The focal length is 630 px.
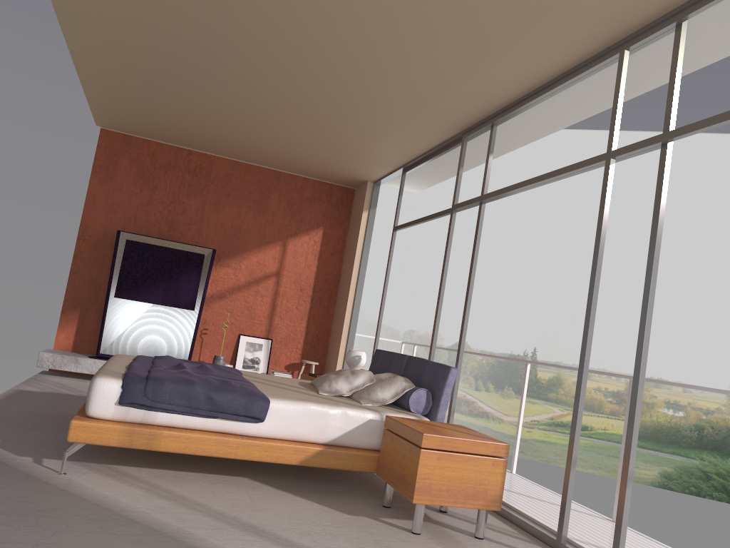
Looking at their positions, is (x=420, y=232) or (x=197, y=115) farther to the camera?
(x=420, y=232)

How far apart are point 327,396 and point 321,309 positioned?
14.1 feet

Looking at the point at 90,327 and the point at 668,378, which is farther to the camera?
the point at 668,378

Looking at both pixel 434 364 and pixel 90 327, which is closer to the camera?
pixel 434 364

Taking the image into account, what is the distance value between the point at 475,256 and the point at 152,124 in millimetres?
4468

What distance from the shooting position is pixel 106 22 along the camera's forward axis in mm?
5015

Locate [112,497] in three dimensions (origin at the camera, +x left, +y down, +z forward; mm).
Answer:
(1324, 1171, 3312)

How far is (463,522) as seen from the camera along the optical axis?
398cm

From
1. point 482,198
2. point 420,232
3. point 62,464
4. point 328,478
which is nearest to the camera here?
point 62,464

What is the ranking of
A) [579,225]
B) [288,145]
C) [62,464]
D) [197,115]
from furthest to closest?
[579,225]
[288,145]
[197,115]
[62,464]

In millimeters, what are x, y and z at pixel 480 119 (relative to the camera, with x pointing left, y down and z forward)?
(-1052, -1401, 5739)

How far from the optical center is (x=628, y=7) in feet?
12.0

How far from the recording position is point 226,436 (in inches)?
153

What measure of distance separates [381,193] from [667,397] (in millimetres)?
13566

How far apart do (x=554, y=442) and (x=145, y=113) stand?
20.1 metres

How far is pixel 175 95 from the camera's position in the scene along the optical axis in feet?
21.2

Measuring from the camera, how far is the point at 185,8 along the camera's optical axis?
4570mm

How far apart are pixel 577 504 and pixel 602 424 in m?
19.5

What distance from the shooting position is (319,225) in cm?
899

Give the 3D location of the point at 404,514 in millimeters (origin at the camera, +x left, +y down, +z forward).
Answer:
(-247, 1498, 3948)

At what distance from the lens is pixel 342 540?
324 centimetres

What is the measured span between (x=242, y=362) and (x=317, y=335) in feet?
3.64

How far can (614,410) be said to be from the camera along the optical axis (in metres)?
22.5
